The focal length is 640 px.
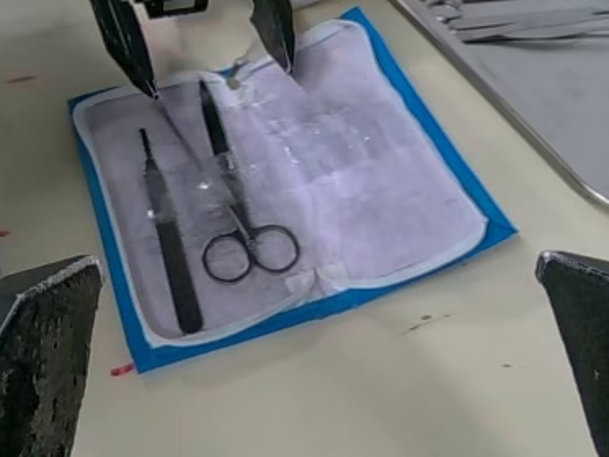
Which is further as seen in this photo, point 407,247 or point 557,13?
point 557,13

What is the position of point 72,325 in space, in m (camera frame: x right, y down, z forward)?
(-0.032, 0.013, 0.085)

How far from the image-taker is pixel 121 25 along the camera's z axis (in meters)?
0.31

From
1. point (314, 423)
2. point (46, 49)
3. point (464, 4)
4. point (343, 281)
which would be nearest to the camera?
point (314, 423)

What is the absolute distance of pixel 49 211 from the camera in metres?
0.30

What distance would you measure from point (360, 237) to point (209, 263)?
7.1 cm

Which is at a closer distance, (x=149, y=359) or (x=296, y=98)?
(x=149, y=359)

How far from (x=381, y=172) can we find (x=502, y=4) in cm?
18.7

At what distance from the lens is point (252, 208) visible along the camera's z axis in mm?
306

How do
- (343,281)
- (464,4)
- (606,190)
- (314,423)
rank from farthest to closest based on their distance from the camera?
(464,4)
(606,190)
(343,281)
(314,423)

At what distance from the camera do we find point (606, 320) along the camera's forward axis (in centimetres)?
8.5

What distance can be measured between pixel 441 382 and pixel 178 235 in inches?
5.21

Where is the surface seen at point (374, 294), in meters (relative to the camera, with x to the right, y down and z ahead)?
(0.030, 0.029, 0.285)

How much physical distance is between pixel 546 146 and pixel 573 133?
27 mm

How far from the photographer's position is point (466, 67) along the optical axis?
0.38 meters

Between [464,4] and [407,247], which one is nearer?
[407,247]

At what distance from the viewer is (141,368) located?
25.8 centimetres

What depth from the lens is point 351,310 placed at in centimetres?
28.2

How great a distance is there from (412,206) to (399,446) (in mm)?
114

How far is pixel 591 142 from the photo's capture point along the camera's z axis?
35.6 cm

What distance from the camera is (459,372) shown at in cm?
27.1

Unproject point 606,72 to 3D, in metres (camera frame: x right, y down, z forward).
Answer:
(0.182, -0.094, 0.395)

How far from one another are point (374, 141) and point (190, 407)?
0.17 metres
